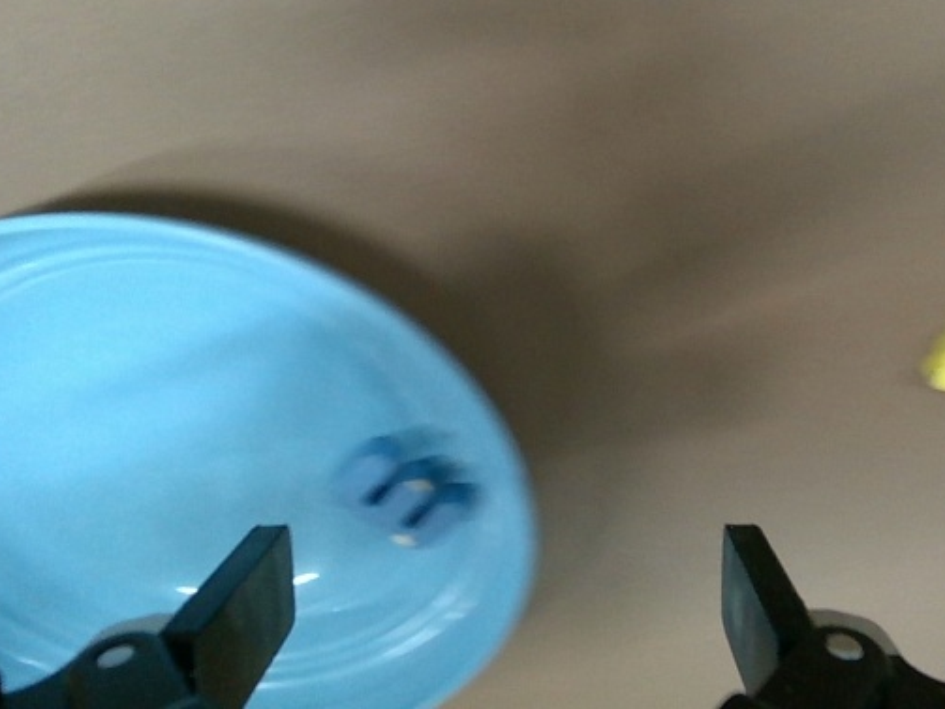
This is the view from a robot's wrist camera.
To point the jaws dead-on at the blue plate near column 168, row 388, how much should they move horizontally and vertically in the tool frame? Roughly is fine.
left 97 mm / up 25 mm
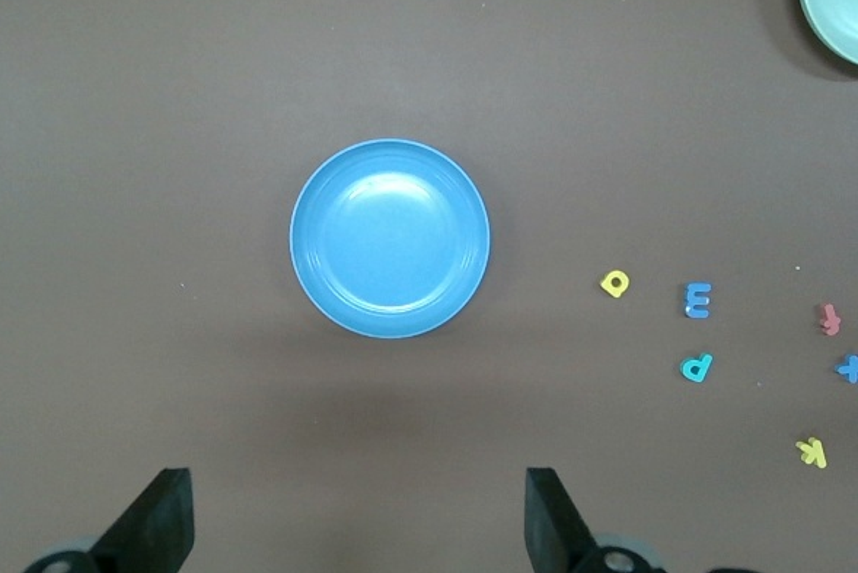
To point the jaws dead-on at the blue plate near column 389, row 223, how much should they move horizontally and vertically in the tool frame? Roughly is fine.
right 3 mm / up 70 mm
